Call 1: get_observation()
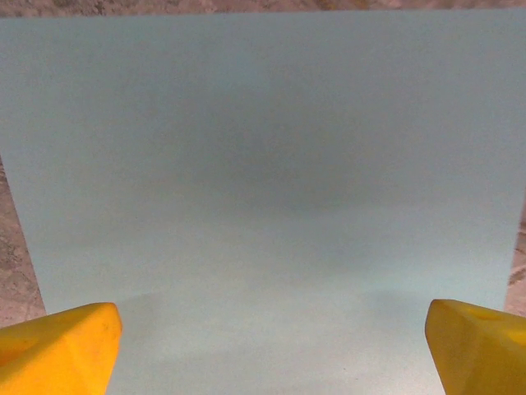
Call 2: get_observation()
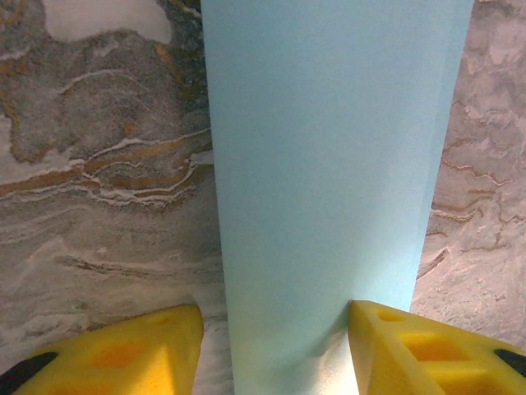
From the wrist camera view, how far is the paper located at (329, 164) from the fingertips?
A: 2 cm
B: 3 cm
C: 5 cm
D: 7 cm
C
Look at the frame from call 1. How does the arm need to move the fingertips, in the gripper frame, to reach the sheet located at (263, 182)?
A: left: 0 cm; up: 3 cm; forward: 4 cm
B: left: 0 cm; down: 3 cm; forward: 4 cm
A
